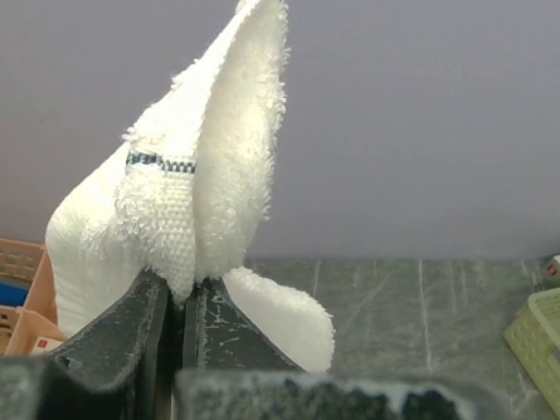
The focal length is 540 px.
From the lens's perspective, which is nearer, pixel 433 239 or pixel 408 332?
pixel 408 332

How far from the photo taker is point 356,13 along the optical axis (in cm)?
49.4

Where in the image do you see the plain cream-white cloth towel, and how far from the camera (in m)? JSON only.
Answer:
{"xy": [207, 172], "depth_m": 0.107}

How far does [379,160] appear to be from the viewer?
643 mm

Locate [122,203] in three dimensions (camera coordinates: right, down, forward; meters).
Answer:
(-0.033, -0.001, 0.109)

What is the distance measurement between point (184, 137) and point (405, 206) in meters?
0.637

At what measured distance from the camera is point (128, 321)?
0.091m

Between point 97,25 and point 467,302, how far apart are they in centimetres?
59.0

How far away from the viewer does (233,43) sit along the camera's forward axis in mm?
108

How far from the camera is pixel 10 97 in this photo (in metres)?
0.495

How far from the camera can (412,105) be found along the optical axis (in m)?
0.587

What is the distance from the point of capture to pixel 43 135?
0.536 m

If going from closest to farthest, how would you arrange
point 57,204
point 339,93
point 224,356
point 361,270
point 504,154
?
point 224,356 < point 339,93 < point 57,204 < point 504,154 < point 361,270

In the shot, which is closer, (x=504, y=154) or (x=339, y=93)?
(x=339, y=93)

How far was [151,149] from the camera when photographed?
105mm

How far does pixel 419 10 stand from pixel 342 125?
0.139 meters

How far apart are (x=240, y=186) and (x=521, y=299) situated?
773mm

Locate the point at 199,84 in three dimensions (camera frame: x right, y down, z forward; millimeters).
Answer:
(-16, -25, 105)
